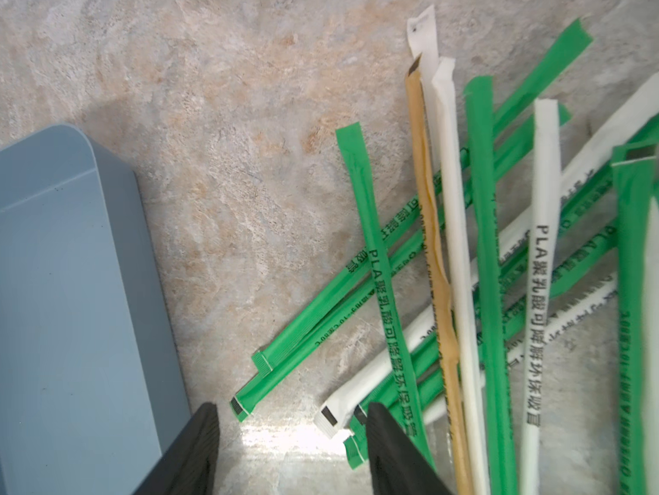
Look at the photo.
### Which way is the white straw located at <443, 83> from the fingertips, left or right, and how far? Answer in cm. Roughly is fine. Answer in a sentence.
The lateral shift required before the jaws line up with the white straw located at <443, 83> is 7 cm to the right.

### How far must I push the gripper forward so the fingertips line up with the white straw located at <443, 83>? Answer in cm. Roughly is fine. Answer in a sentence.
Only counting the approach direction, the white straw located at <443, 83> is forward of the fingertip plane by 11 cm.

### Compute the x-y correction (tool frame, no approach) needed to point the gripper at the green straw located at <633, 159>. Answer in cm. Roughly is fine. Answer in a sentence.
Relative to where the gripper currently aims, the green straw located at <633, 159> lies 15 cm to the right and 7 cm up.

